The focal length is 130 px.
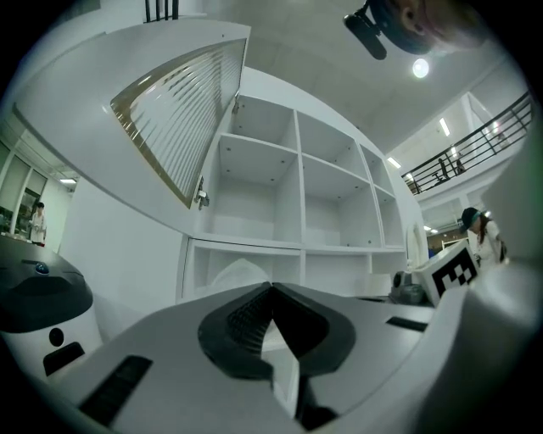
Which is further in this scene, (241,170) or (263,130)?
(263,130)

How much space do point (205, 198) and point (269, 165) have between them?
0.959 feet

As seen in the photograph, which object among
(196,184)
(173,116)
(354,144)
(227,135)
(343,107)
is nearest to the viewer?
(173,116)

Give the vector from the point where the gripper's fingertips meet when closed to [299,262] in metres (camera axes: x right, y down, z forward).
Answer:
(0.064, 0.061, 0.204)

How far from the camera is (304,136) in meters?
0.652

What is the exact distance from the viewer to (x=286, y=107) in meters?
0.503

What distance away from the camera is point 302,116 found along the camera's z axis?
21.21 inches

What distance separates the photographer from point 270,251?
294 mm

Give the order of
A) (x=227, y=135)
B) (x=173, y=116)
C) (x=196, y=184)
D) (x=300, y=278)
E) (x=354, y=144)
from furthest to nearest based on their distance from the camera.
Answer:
(x=354, y=144) → (x=227, y=135) → (x=300, y=278) → (x=196, y=184) → (x=173, y=116)

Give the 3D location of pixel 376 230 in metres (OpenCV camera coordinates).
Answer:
(0.457, 0.054, 0.464)

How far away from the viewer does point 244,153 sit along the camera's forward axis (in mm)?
430

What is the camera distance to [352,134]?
1.172 metres

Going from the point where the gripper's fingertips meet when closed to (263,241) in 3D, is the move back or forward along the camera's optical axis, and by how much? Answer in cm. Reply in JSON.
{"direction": "forward", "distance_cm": 18.6}

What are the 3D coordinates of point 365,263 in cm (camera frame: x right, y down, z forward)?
(61.4, 29.7, 69.9)

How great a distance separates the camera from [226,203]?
0.537 meters

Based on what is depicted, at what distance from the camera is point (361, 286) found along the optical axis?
25.28 inches

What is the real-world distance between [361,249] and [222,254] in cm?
50.4

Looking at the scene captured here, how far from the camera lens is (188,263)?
23.5 cm

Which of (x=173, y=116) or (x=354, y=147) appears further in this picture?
(x=354, y=147)

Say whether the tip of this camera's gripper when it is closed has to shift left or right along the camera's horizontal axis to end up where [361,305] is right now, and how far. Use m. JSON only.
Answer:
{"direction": "right", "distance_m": 0.042}

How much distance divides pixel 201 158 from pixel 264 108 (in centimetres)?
50.1

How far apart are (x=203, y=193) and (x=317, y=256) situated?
0.569 metres

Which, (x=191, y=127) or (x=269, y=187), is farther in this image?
(x=269, y=187)

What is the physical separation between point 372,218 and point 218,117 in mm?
690

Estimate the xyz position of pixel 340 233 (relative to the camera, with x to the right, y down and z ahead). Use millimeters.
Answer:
(394, 90, 669)

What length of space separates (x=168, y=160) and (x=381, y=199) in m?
0.939

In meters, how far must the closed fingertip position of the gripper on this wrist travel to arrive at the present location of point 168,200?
0.169
